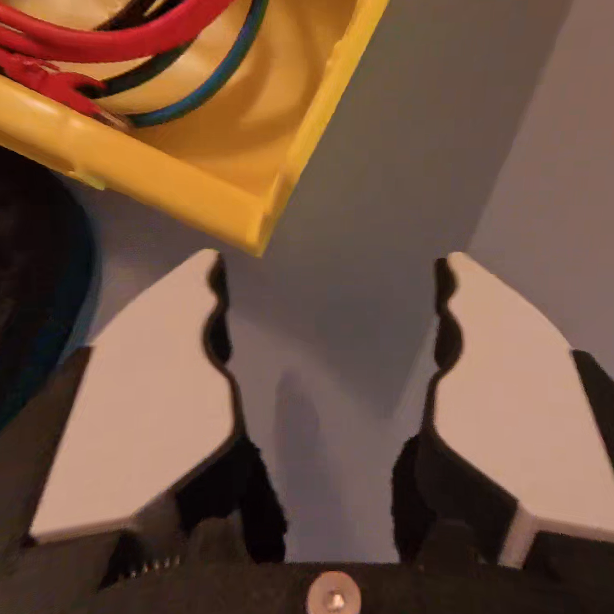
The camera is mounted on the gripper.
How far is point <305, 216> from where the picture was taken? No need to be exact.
Maybe 8 in.
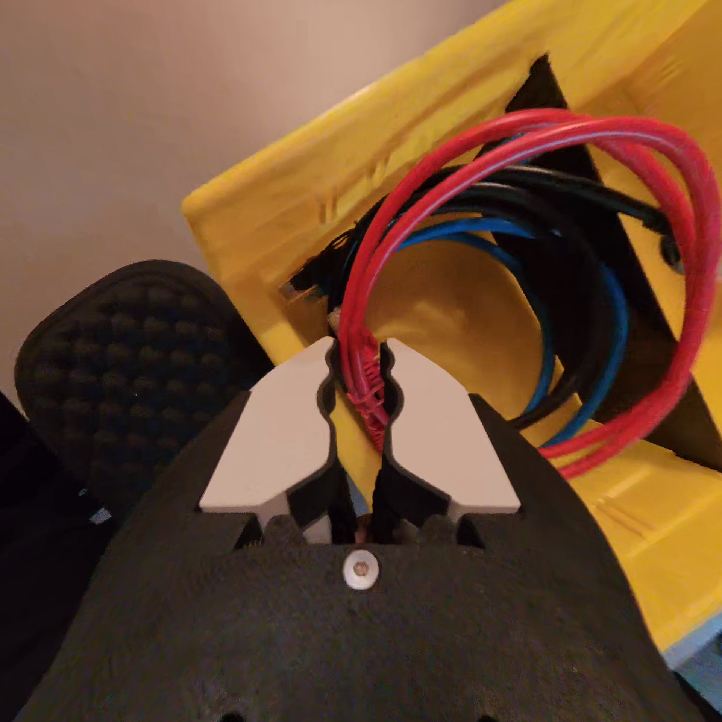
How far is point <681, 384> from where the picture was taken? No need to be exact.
Maybe 5 in.
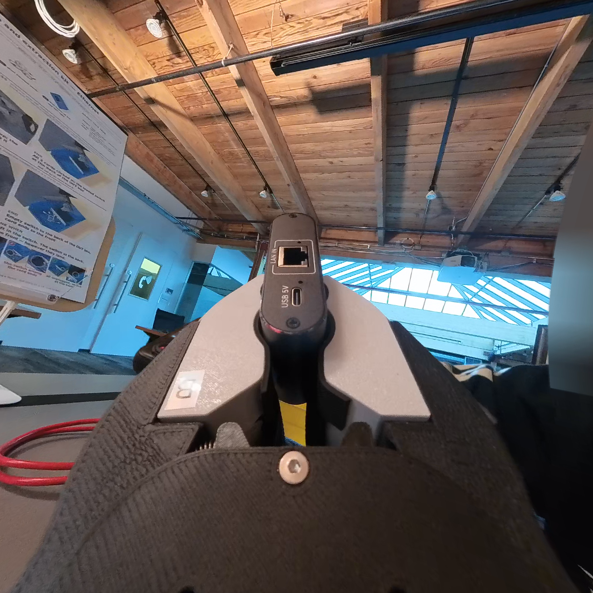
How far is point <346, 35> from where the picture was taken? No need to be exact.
Maybe 66 in.
